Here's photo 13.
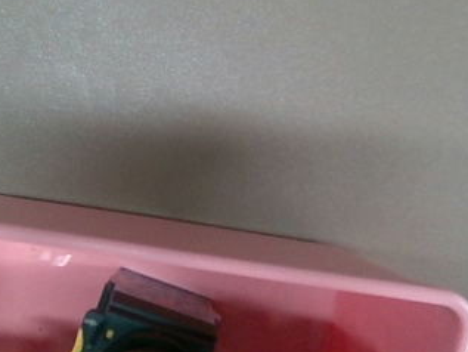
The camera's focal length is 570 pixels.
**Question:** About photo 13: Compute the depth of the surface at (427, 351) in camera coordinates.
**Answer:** That's 150 mm.

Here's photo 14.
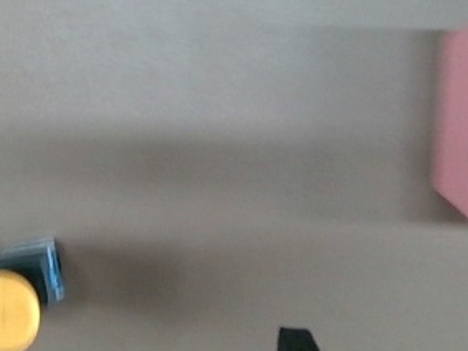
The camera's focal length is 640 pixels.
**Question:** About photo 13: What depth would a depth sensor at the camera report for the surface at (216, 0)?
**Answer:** I'd say 186 mm.

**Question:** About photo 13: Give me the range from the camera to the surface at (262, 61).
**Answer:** It's 190 mm away.

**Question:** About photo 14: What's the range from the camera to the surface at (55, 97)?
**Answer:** The surface at (55, 97) sits about 359 mm away.

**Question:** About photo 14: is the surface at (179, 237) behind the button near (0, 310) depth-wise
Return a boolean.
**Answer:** true

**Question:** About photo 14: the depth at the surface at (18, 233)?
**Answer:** That's 369 mm.

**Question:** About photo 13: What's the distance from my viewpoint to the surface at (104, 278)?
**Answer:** I'd estimate 190 mm.

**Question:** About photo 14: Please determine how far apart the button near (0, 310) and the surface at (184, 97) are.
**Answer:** Close to 154 mm.

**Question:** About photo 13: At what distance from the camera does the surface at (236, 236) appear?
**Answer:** It's roughly 177 mm from the lens.

